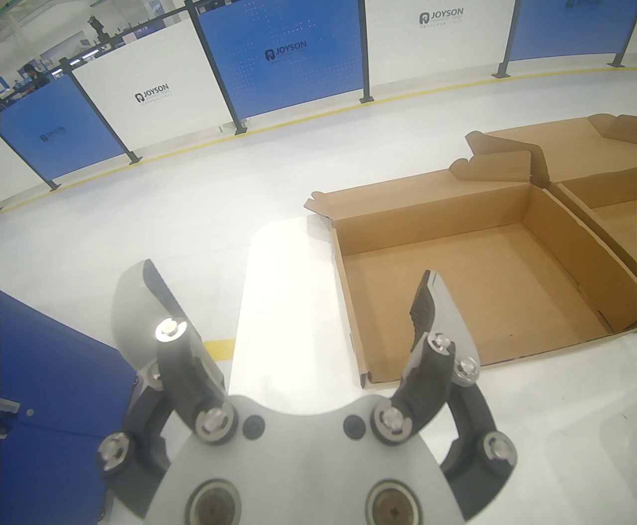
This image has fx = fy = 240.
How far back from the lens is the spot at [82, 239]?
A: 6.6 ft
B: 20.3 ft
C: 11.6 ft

A

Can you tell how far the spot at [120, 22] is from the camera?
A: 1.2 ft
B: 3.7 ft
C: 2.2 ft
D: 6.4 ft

D

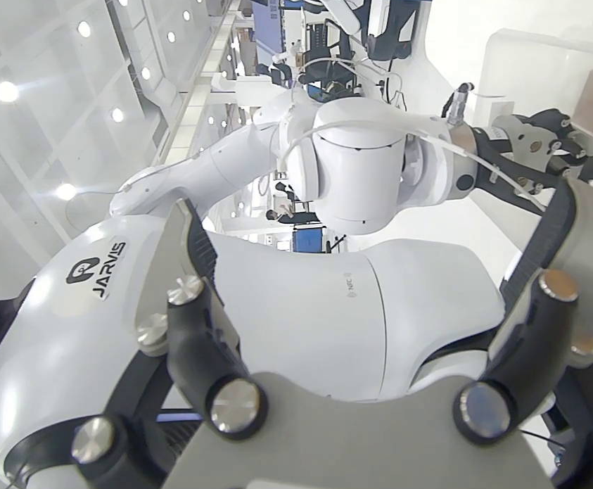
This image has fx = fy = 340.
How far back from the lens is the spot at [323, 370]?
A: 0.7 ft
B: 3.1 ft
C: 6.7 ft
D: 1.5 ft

D

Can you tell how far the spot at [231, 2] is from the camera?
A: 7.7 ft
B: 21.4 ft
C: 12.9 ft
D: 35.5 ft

B

